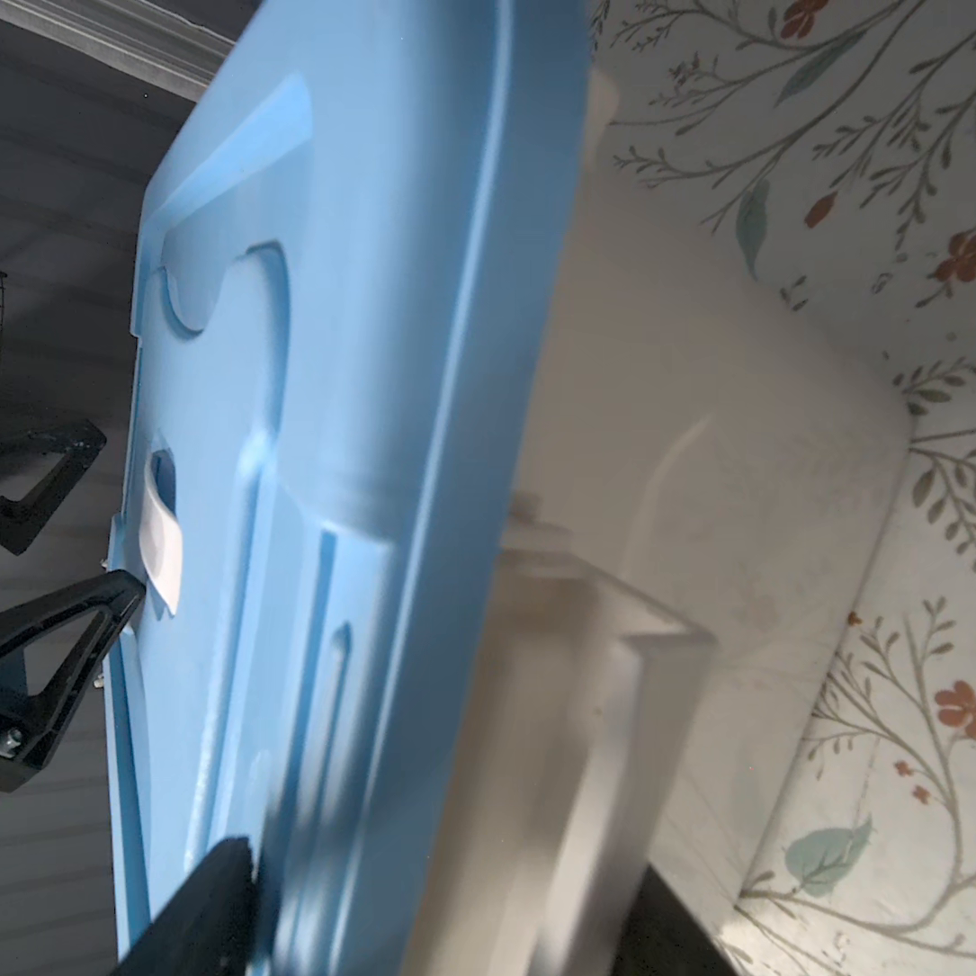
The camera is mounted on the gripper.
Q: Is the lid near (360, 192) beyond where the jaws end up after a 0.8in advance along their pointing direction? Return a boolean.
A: False
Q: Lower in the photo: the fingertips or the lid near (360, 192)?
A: The fingertips
